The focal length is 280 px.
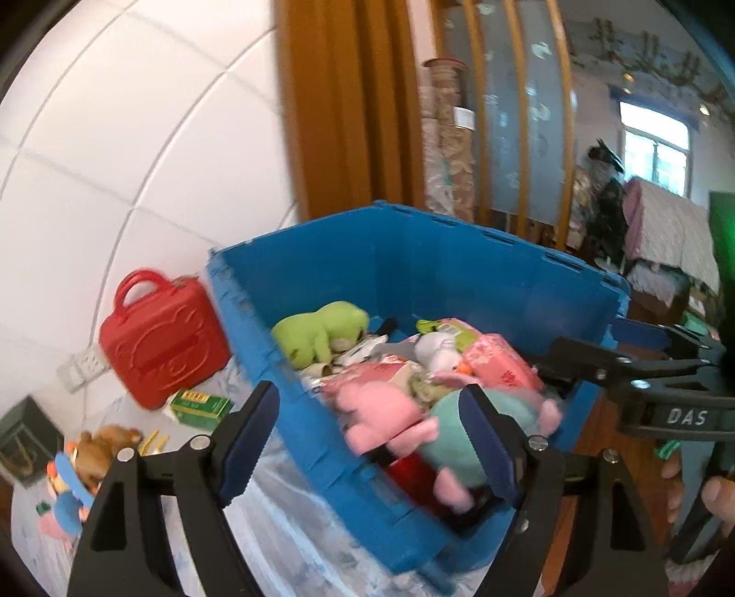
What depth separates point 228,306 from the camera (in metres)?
0.30

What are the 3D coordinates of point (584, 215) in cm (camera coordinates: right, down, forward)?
(266.8, -117.2, 255.2)

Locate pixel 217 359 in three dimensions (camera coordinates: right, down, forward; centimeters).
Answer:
(-35.0, 11.5, 59.7)

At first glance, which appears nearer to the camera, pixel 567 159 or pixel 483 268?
pixel 483 268

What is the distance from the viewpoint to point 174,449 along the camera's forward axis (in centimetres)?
43.1

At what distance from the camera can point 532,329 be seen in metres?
0.40

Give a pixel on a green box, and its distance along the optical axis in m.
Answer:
(202, 407), 0.463 m

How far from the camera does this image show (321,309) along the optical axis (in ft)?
1.91

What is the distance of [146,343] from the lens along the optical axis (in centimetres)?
45.5

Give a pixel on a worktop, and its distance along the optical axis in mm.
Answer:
[294,519], 335 mm

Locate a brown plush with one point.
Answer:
(101, 450)

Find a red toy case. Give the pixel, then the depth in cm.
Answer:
(161, 340), 48.1 cm

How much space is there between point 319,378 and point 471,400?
0.41 m

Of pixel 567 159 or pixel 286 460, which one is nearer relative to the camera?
pixel 286 460

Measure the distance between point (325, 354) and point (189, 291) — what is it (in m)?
0.32

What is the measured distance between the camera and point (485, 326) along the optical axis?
0.48m

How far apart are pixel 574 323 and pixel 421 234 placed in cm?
33.5

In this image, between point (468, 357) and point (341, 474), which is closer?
point (341, 474)

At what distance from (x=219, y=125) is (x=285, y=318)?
1.735 feet

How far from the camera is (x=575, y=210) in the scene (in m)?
2.62

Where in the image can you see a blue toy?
(69, 501)

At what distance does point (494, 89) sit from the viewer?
92.0cm
